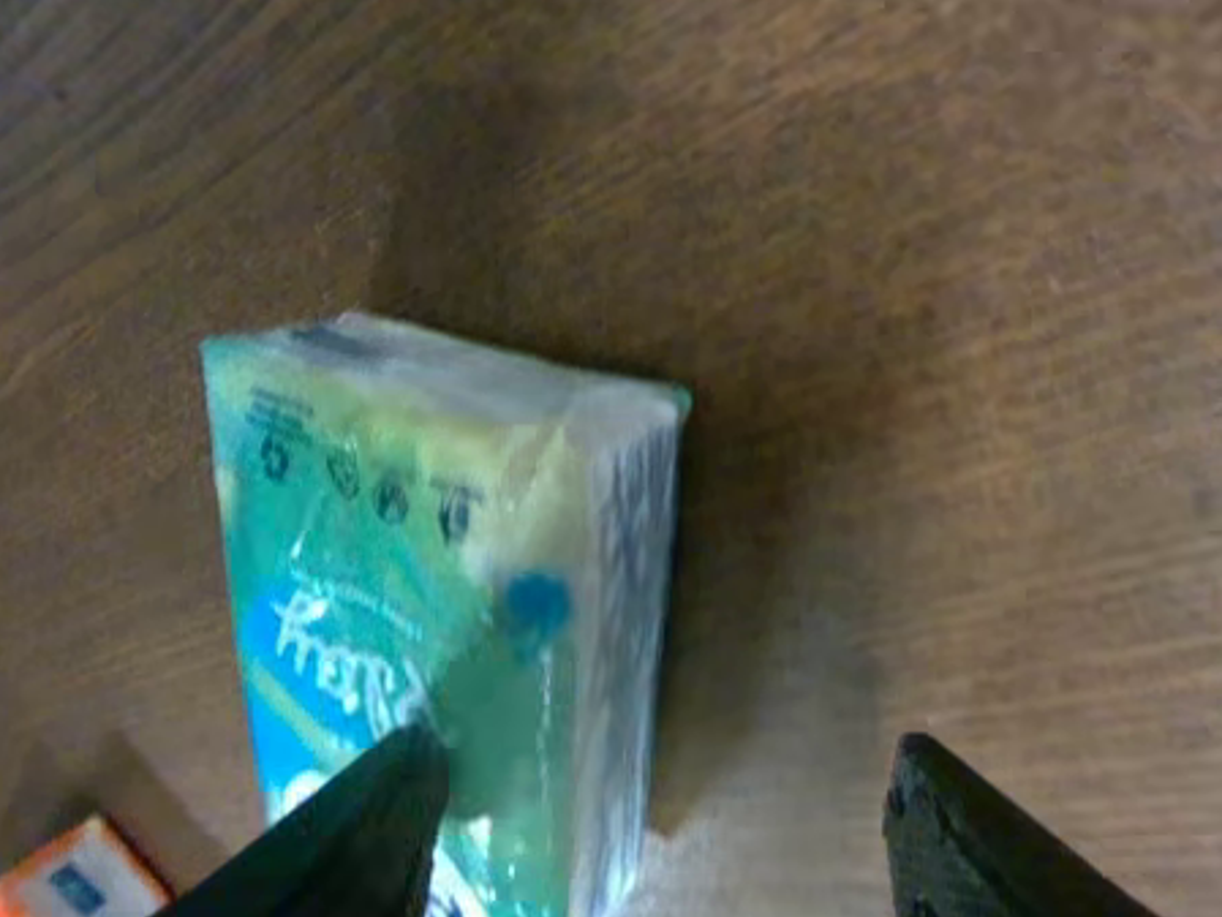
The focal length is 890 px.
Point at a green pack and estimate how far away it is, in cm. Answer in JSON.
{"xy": [450, 591], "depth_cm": 8.6}
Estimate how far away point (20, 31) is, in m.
0.134
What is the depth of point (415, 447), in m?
0.084
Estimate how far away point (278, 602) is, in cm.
10.1
